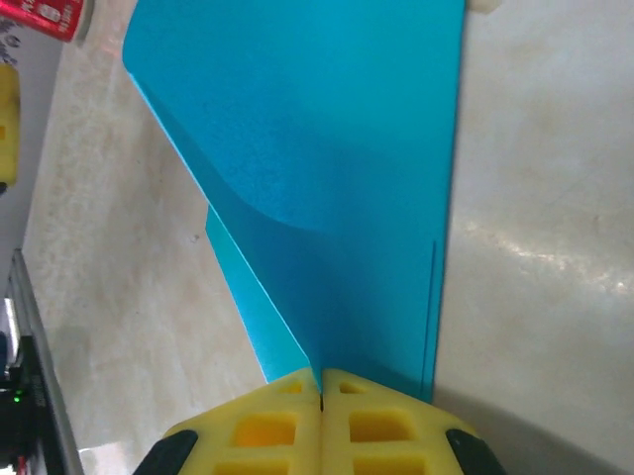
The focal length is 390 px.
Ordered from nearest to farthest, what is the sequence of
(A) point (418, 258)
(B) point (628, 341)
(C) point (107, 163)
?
(B) point (628, 341)
(A) point (418, 258)
(C) point (107, 163)

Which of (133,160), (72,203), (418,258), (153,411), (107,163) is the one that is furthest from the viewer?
(72,203)

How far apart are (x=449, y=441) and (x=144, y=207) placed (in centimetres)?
20.3

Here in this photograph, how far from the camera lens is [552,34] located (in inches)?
2.96

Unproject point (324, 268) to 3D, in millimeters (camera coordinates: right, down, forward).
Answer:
(2, 7, 97)

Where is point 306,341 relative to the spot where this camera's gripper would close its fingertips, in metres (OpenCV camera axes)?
(-0.003, -0.011, 0.003)

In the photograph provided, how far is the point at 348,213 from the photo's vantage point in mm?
95

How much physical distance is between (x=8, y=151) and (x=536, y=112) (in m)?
0.156

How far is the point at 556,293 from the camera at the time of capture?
0.070 m

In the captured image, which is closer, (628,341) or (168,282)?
(628,341)

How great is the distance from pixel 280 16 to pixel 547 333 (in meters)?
0.099

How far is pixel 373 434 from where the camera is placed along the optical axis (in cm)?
7.3

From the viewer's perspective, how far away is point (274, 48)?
0.342ft

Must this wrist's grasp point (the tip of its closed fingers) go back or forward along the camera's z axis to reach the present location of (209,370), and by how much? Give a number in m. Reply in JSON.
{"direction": "forward", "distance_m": 0.057}

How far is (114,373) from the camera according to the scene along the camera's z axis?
224 mm

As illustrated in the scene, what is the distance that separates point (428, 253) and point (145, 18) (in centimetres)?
9.6

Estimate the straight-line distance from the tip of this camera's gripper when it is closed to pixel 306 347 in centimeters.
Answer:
1.0

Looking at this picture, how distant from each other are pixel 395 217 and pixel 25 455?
0.384 meters

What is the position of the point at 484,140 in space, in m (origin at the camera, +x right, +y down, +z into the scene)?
(0.036, -0.022, 0.082)

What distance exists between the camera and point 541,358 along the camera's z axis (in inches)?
2.78

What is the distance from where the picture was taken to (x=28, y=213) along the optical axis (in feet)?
1.775

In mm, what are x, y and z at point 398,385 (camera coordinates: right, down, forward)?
(18, 32, 87)

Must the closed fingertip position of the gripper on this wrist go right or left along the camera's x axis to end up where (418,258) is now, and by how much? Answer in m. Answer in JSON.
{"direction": "right", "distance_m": 0.022}

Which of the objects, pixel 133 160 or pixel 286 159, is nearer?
pixel 286 159

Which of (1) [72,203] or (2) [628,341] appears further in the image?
(1) [72,203]

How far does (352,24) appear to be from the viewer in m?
0.098

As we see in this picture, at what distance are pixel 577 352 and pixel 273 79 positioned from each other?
9.3 cm
